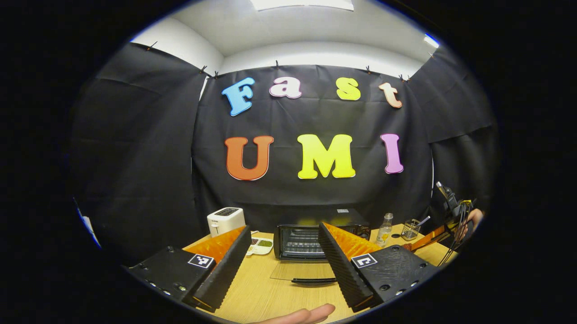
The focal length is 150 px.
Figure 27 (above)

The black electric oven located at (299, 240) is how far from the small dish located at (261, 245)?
164 millimeters
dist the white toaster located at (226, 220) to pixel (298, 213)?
293 millimeters
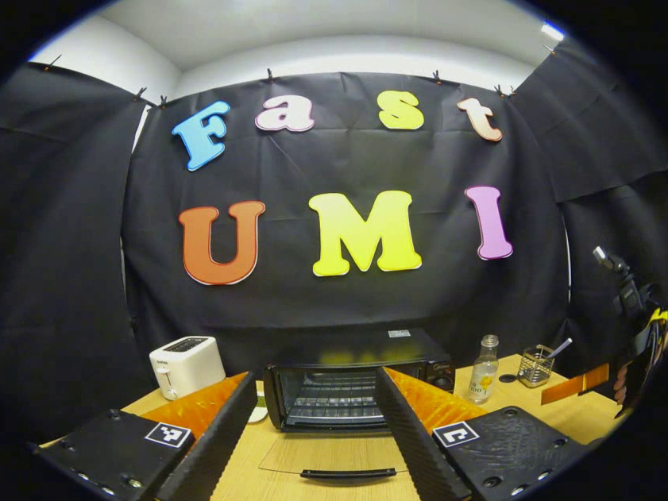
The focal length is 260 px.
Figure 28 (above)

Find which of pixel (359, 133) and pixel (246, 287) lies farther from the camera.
pixel (359, 133)
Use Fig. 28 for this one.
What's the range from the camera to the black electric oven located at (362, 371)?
342 millimeters
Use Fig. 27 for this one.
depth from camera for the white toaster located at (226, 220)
499 millimeters
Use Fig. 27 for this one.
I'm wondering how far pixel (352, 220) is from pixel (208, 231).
856 millimeters
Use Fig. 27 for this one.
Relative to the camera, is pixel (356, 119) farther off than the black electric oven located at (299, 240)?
yes
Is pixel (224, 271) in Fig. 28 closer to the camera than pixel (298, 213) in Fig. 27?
no
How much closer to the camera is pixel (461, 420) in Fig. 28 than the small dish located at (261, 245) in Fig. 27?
443 millimeters
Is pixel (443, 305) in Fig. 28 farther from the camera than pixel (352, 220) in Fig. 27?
yes
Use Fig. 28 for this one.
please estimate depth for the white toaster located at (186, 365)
427 millimeters
